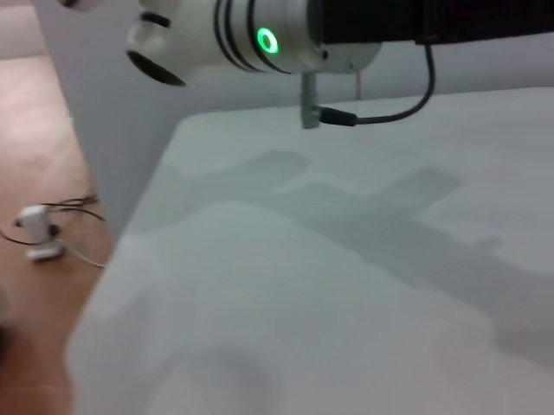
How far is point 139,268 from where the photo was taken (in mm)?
430

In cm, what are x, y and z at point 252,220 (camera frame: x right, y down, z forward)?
(-2.8, 1.0, 48.1)

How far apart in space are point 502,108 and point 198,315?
459mm

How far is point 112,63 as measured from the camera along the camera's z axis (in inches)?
26.04

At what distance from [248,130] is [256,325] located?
12.96 inches

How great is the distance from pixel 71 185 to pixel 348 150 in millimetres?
1824

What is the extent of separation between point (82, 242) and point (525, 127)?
1594mm

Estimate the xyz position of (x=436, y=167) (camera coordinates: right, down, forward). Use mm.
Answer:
(157, -42, 536)

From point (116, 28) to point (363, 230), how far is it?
0.399 m

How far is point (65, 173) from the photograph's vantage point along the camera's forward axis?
222.8 cm

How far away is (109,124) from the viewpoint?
0.715 m

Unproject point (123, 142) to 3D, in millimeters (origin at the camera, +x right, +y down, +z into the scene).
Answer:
(-222, -93, 732)

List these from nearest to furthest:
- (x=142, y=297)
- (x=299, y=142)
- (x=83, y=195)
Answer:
(x=142, y=297), (x=299, y=142), (x=83, y=195)

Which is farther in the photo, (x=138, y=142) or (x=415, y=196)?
(x=138, y=142)

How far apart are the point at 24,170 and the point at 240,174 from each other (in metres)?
2.009

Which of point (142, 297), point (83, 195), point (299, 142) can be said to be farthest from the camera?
point (83, 195)

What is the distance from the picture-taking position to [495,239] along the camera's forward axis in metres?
0.433

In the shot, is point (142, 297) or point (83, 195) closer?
point (142, 297)

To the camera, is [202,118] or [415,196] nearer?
[415,196]

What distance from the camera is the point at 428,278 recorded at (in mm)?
400

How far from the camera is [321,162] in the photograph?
0.561 m

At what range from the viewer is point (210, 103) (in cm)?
69.6

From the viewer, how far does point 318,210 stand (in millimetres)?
487
